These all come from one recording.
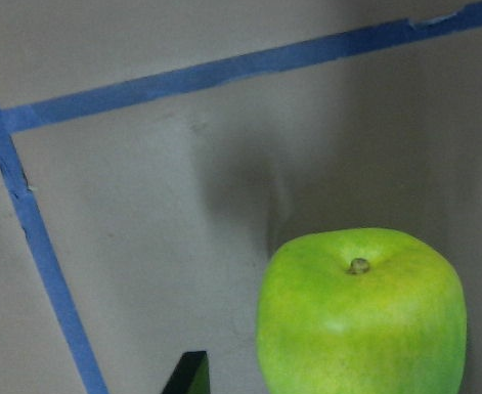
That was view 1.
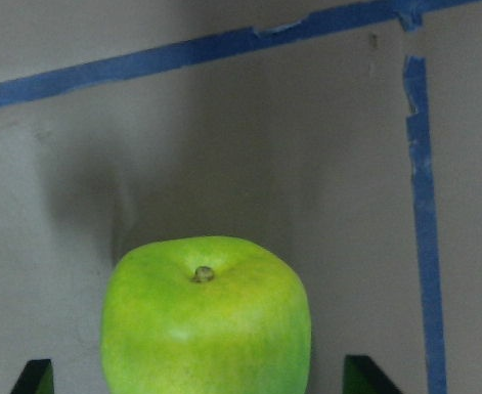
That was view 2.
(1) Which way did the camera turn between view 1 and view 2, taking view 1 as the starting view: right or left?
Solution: Right
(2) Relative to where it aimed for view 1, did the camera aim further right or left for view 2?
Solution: Right
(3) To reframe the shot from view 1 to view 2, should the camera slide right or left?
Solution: Right
